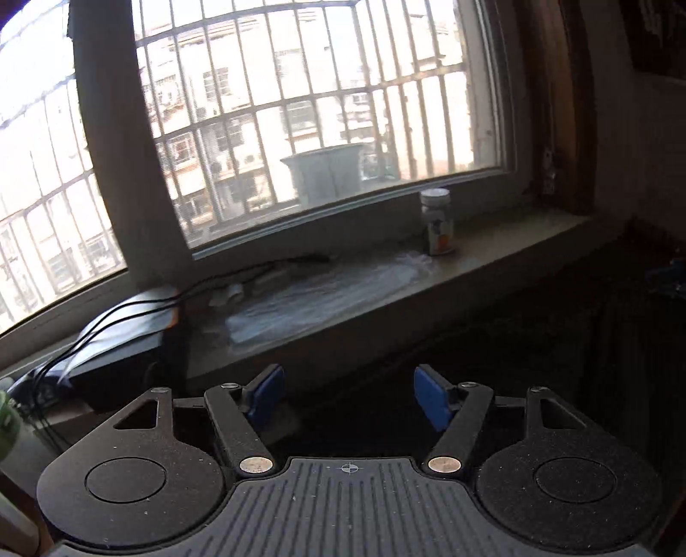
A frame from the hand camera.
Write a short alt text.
A robot gripper faces a cluttered sill beneath a bright, barred window.
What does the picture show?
It shows a dim room with a gripper in front of a window ledge holding a small white container, clear plastic, cables and a dark box, with buildings outside.
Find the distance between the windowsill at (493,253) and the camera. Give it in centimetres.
Approx. 40.9 centimeters
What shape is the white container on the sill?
It is roughly cylindrical, with a round lid.
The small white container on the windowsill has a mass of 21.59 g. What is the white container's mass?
21.59 g
